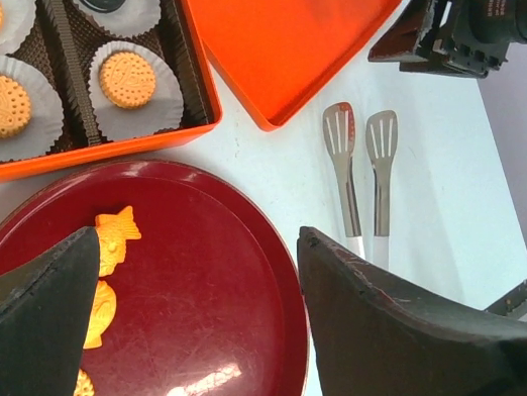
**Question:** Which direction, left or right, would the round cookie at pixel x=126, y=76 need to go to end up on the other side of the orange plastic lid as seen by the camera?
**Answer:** right

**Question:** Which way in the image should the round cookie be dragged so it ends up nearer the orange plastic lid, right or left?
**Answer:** right

